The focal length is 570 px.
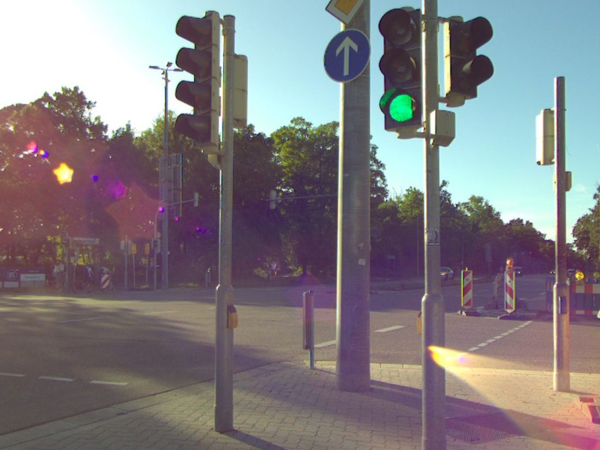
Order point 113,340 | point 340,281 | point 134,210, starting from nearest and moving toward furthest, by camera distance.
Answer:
point 340,281, point 113,340, point 134,210

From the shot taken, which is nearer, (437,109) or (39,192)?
(437,109)

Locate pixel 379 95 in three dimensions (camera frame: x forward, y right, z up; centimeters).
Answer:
(422, 56, 89)

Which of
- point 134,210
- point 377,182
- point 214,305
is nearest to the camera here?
point 214,305

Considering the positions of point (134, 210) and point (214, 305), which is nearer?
point (214, 305)

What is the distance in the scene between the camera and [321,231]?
7062 centimetres

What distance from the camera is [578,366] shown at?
8205mm

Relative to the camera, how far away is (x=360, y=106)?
267 inches

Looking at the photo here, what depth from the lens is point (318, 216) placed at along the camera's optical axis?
2729 inches

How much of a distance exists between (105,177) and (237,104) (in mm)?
48136

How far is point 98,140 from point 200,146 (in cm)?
5586

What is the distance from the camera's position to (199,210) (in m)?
55.7

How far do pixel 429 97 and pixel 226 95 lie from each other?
1735 millimetres

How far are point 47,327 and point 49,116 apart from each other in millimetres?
48653

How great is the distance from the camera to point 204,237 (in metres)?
54.5

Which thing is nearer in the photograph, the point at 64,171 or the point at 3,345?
the point at 3,345

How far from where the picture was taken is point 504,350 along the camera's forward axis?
376 inches

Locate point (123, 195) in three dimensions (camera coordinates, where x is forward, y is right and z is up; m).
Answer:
(49.07, -15.60, 2.53)

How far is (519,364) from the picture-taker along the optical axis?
832 centimetres

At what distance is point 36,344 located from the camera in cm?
875

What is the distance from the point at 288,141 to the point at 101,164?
27.4 meters

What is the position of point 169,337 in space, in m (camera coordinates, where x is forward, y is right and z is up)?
(10.19, -2.40, -1.97)

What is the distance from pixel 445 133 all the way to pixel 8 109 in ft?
228
